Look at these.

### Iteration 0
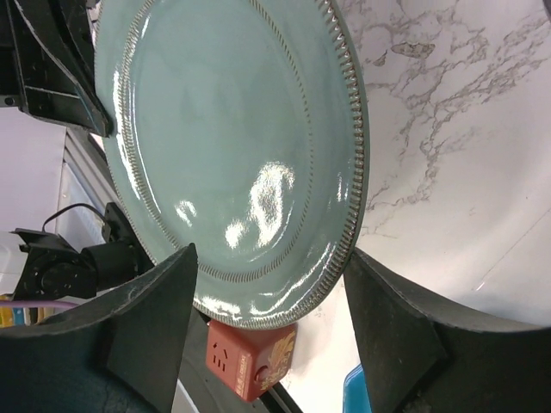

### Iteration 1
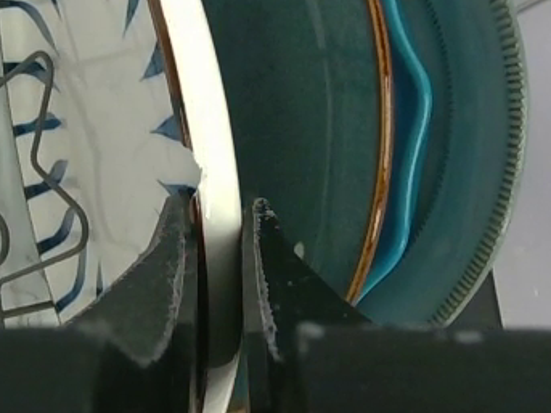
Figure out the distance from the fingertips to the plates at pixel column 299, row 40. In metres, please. 0.056 m
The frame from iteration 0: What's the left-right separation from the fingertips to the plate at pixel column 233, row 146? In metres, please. 0.019 m to the left
